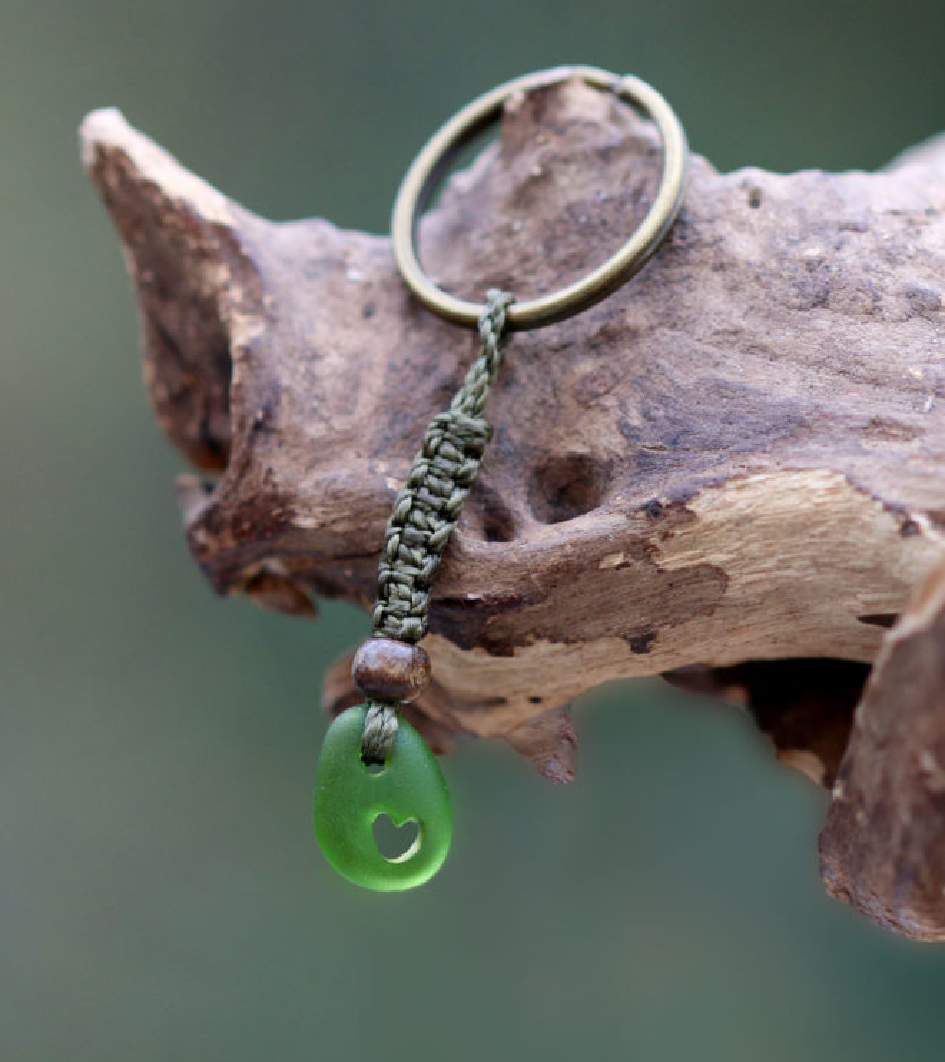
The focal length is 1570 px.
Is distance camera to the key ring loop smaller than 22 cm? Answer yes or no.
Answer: yes
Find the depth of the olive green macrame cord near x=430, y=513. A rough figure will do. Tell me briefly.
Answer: Its depth is about 16 cm.
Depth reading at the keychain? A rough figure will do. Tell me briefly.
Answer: 16 cm.
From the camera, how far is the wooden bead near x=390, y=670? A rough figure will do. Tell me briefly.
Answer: Close to 16 cm.
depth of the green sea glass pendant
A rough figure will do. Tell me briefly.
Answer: 16 cm or so.
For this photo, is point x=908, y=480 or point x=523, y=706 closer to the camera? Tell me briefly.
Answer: Point x=908, y=480 is the nearer one.
